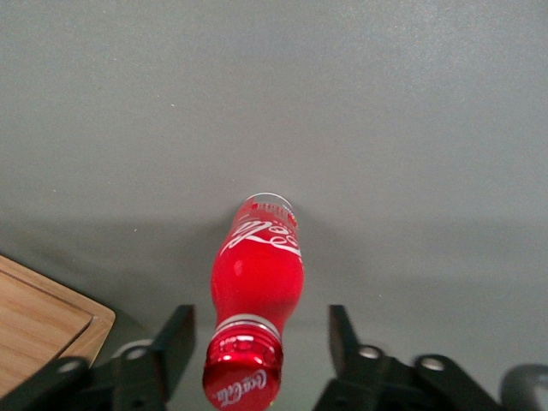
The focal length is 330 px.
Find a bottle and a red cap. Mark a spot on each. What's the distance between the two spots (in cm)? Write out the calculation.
Bottle: pixel (258, 276), depth ≈ 14.8 cm
Red cap: pixel (242, 368), depth ≈ 11.0 cm
Offset across the image ≈ 2.3 cm
Depth offset = 14.8 - 11.0 = 3.8 cm
Distance = √(offset across the image² + depth offset²) = √(2.3² + 3.8²) = 4.4 cm
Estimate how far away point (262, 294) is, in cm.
14.3
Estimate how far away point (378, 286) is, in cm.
30.8
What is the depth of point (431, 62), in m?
0.261
